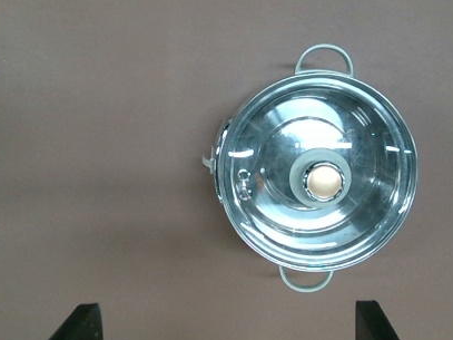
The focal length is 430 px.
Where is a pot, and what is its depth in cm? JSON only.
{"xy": [317, 172], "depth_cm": 47.9}
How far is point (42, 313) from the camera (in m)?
0.67
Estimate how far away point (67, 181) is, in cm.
65.1
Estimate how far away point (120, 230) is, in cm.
65.9
